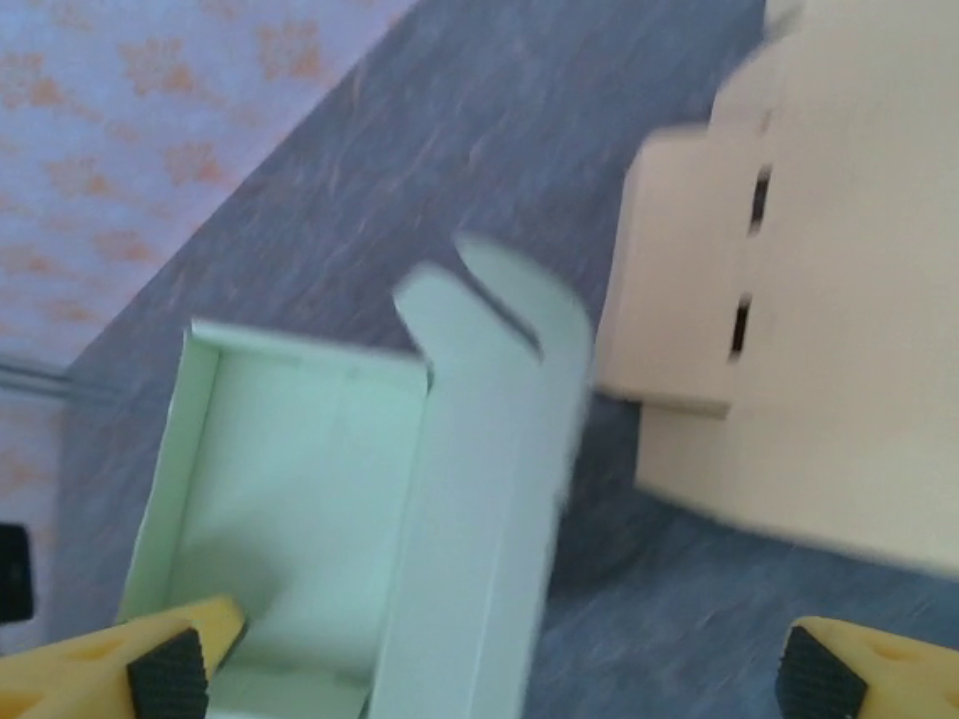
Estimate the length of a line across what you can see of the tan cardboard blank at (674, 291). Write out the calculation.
True size: about 10.1 cm
Opposite edges: (660, 402), (696, 128)
Size in pixels = sqrt((696 - 660)^2 + (402 - 128)^2) = 276 px
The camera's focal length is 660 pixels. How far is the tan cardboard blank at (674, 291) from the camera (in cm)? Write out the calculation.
Distance from the camera = focal length * true size / size in pixels = 660 * 10.1 / 276 = 24.2 cm
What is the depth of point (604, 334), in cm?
27.3
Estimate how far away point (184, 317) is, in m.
0.59
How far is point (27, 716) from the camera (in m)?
0.06
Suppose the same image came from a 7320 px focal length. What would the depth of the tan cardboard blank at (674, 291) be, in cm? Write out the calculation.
Distance from the camera = focal length * true size / size in pixels = 7320 * 10.1 / 276 = 267.9 cm
